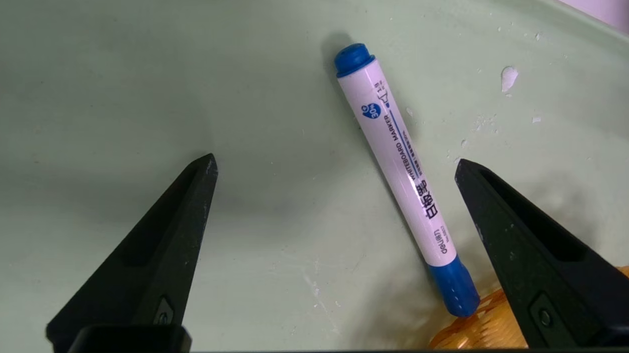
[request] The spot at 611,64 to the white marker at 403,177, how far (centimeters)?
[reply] about 13.5 cm
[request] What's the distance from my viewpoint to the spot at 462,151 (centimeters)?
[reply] about 15.6 cm
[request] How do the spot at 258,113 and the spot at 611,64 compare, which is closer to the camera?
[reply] the spot at 258,113
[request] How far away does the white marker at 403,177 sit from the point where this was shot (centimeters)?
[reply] about 13.5 cm
